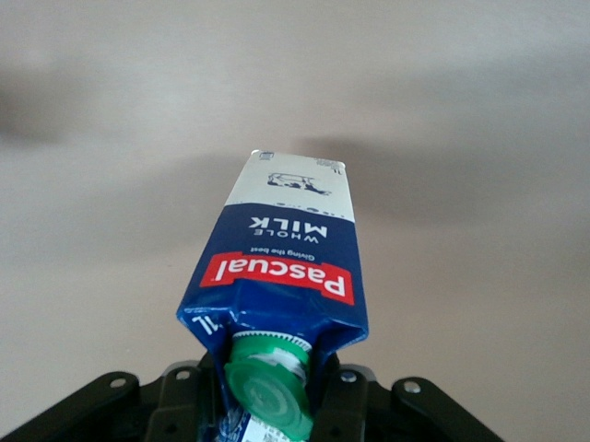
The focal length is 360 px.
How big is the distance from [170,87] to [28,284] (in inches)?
12.87

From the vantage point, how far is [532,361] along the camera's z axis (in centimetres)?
49.6

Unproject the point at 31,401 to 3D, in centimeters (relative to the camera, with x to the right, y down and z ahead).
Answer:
(-40.3, 26.7, 53.8)

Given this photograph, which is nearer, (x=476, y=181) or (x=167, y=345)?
(x=476, y=181)

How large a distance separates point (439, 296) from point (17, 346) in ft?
1.925

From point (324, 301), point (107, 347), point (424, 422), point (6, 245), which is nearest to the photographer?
point (424, 422)

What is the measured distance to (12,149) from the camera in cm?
40.3

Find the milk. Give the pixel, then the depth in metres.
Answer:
[287,250], 0.147 metres

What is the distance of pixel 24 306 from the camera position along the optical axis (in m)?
0.478

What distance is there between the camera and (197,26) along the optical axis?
1.167 ft

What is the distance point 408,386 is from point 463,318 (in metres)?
0.415

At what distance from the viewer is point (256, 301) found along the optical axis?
0.396 ft

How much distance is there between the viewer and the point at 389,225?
16.84 inches

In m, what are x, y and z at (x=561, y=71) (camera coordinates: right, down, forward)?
(0.271, -0.158, 0.364)

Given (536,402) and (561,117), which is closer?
(561,117)

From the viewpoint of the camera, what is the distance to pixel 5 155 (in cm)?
40.6

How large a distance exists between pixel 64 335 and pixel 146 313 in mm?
127

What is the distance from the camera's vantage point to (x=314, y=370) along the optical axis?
0.400 ft
